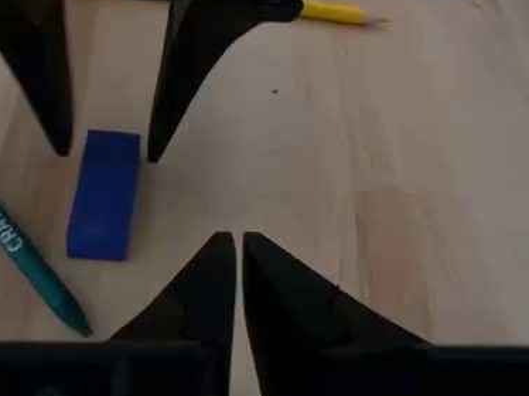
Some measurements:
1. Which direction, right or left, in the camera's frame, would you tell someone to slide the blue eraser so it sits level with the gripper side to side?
Right.
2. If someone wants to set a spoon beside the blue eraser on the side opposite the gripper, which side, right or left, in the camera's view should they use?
Left.
